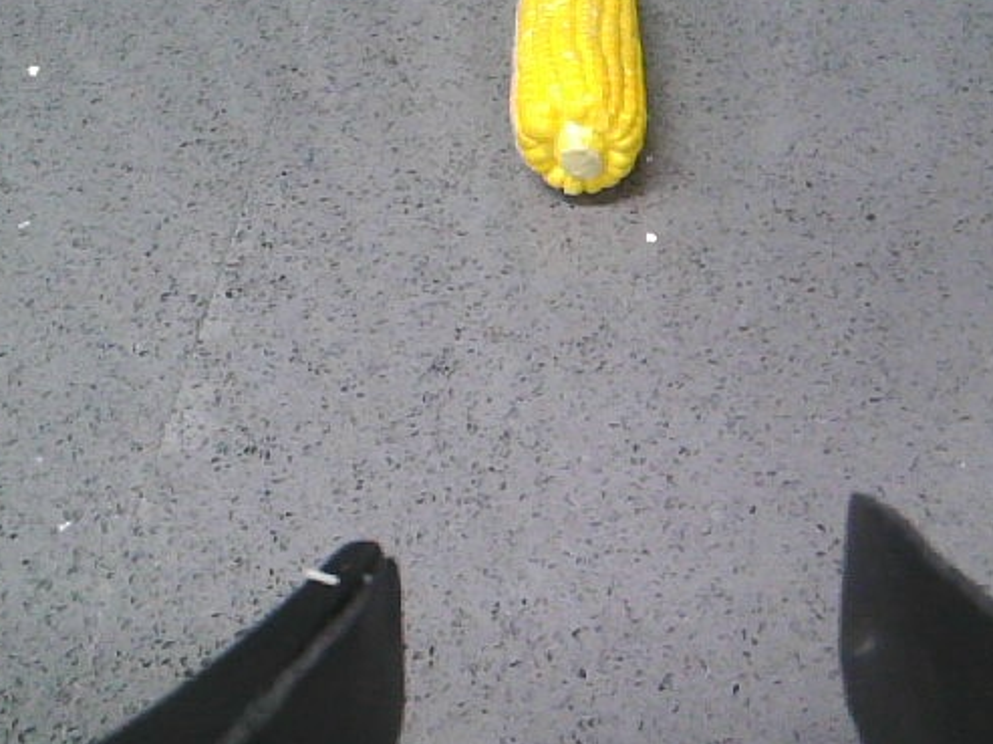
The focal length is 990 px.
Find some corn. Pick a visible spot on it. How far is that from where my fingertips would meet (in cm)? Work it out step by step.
Where the fingertips would meet: at (633, 607), depth ≈ 11.7 cm
Corn: at (577, 67), depth ≈ 35.2 cm
Forward = object depth - fingertip depth = 35.2 - 11.7 = 23.5 cm
Right of the fingertips ≈ -1.4 cm
Down from the fingertips ≈ -12.7 cm
Straight-line distance = √(forward² + right² + down²) = √(23.5² + (-1.4)² + (-12.7)²) = 26.7 cm
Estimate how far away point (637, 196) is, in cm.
37.9
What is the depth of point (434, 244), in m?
0.36
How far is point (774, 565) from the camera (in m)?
0.29
